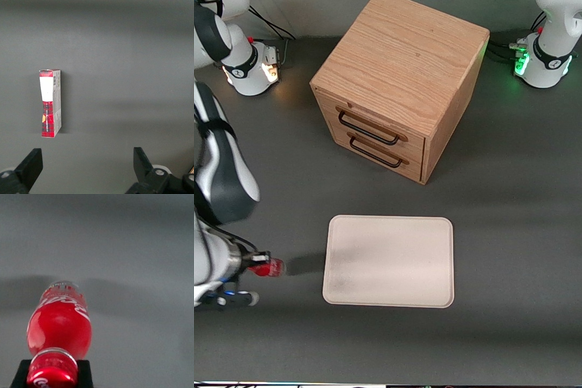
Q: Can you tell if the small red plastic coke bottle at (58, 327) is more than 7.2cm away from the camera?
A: Yes.
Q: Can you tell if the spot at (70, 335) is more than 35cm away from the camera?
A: No.
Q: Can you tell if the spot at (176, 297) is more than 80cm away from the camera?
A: No.
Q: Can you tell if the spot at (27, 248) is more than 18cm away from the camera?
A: Yes.
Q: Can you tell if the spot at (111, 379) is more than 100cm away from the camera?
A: No.
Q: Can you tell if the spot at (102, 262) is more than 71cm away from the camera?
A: No.
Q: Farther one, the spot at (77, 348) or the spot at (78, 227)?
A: The spot at (78, 227).
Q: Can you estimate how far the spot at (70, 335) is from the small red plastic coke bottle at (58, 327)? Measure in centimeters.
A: About 1.0cm.
